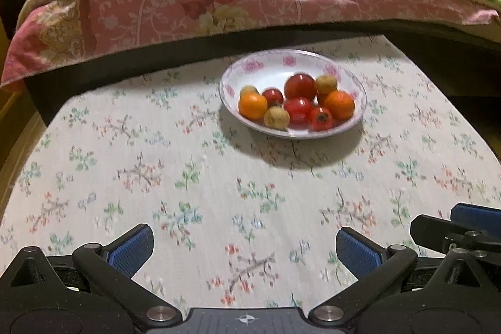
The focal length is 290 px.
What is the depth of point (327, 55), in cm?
44.1
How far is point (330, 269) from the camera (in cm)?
22.4
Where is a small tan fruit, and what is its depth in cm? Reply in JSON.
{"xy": [276, 118], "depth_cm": 30.4}
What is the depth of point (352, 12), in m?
0.40
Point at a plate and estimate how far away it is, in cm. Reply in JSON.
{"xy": [265, 70], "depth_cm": 39.5}
